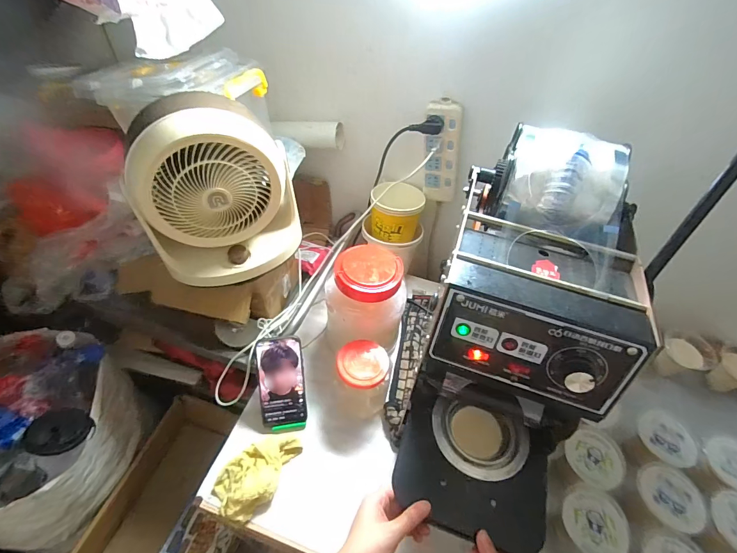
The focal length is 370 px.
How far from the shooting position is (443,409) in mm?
502

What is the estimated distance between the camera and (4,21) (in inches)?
29.47

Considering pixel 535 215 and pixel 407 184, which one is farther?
pixel 407 184

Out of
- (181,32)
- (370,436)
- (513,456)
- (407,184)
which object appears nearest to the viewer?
(181,32)

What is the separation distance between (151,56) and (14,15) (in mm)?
702

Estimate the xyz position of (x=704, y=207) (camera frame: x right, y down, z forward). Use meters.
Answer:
(0.338, -0.069, 0.367)

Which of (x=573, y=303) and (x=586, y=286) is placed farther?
(x=586, y=286)

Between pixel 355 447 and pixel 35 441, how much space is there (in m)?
0.507

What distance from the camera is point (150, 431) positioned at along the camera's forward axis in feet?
3.026

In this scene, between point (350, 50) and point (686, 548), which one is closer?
point (686, 548)

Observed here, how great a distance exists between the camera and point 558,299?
367mm

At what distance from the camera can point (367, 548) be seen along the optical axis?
40.4cm

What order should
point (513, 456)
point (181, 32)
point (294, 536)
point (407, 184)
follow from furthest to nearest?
point (407, 184) → point (294, 536) → point (513, 456) → point (181, 32)

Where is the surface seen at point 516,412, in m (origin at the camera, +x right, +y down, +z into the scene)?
(0.193, 0.177, 0.476)

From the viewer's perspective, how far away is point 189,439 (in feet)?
3.446

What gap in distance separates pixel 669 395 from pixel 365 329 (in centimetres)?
60.0

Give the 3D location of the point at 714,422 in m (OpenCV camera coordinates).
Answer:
(0.606, 0.256, 0.640)

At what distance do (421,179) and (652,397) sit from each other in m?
0.622

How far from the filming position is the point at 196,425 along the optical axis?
3.480 feet

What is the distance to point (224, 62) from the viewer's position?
62.6cm

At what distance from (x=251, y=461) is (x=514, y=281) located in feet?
1.690

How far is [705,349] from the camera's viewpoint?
0.736 m

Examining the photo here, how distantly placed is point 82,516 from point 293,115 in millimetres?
971
